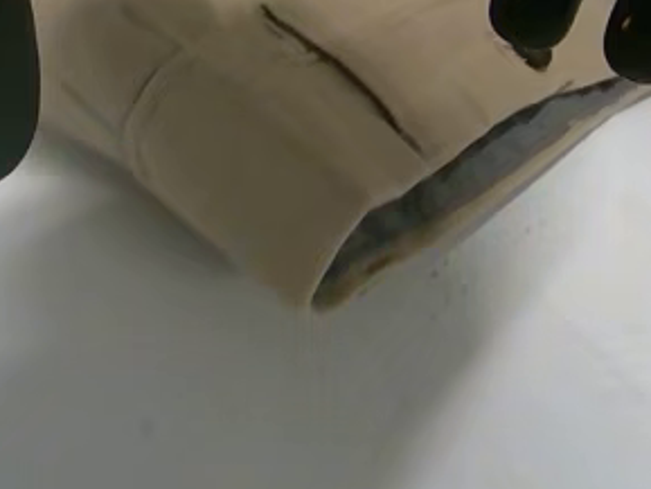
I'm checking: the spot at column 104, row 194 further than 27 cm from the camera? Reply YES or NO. NO.
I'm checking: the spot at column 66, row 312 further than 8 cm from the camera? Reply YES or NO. YES.
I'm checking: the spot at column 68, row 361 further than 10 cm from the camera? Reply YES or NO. YES.
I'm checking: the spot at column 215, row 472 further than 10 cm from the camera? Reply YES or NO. YES.
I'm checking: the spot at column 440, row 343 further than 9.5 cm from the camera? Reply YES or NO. YES.
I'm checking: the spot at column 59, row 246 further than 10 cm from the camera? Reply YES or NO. YES.
